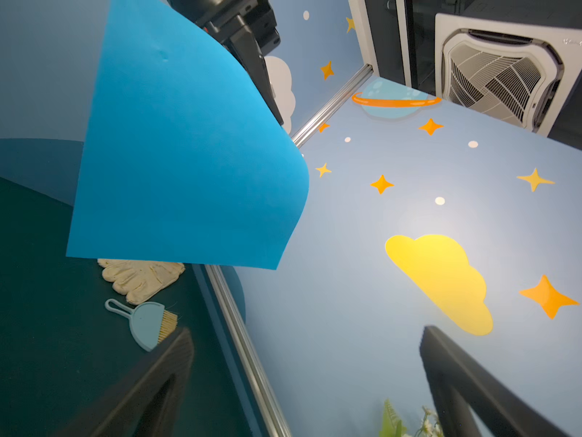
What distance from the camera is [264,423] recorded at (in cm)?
58.0

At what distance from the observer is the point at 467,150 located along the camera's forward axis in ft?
2.145

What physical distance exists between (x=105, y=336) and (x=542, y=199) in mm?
951

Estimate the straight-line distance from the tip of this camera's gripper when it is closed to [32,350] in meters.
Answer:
0.499

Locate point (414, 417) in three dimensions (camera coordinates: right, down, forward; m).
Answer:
(0.234, 0.350, 0.467)

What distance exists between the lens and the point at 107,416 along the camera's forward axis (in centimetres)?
6.7

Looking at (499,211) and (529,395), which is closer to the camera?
(529,395)

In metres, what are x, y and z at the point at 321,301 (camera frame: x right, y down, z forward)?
(0.080, 0.194, 0.628)

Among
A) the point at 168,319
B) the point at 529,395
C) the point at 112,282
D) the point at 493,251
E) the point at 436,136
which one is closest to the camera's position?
the point at 529,395

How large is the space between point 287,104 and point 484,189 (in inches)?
25.32

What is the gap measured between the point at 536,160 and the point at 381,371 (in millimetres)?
596

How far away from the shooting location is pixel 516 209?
537 mm

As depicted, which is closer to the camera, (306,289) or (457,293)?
(457,293)

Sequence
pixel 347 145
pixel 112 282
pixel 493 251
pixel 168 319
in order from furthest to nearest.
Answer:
pixel 347 145
pixel 168 319
pixel 112 282
pixel 493 251

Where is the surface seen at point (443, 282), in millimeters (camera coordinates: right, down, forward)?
(340, 131, 533)

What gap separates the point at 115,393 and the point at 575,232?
0.749 metres

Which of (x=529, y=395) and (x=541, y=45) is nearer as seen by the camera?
(x=529, y=395)

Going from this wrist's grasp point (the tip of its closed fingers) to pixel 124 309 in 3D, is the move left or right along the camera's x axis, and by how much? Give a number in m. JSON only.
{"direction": "left", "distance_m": 0.368}

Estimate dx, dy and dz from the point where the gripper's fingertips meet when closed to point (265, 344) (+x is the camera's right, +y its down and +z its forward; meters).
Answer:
(-0.070, 0.257, 0.557)

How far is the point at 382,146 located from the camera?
30.72 inches

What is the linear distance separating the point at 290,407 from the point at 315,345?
132mm

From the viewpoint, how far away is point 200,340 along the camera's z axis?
673 millimetres

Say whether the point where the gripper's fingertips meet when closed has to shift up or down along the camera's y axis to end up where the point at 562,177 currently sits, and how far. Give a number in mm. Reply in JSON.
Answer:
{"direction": "up", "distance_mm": 133}

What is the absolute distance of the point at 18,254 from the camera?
46.8 centimetres

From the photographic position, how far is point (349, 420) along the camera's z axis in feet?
1.666

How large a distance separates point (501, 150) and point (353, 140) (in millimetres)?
420

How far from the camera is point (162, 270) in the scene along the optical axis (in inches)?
29.35
